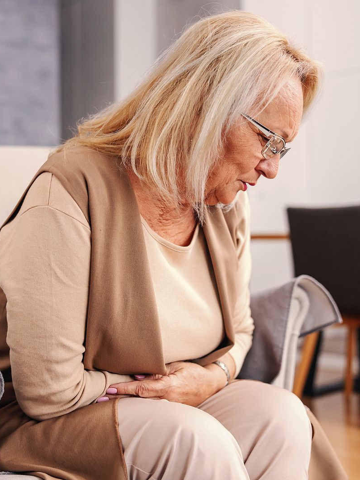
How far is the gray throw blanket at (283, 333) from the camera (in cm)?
132.9
